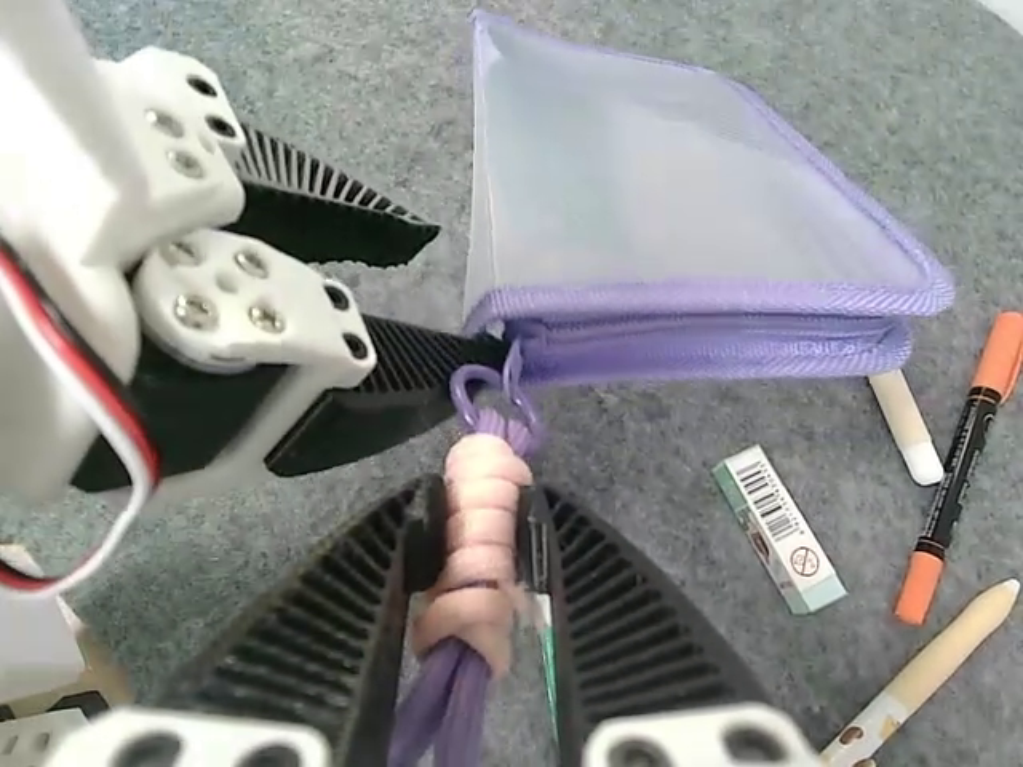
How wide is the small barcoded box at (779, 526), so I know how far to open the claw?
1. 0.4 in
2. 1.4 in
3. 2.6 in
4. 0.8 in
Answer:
4
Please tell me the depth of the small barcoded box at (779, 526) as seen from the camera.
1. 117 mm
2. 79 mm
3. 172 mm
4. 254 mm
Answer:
4
